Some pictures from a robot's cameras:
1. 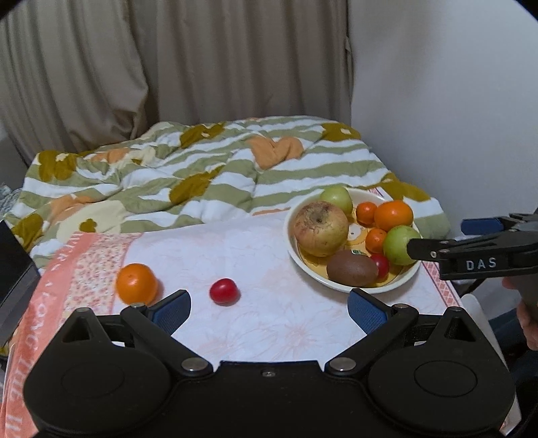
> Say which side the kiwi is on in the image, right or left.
right
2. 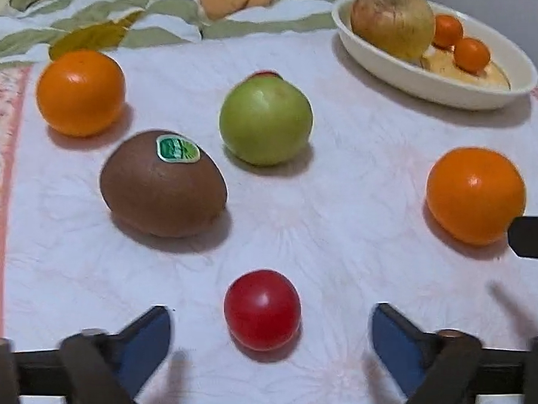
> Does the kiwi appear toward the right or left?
left
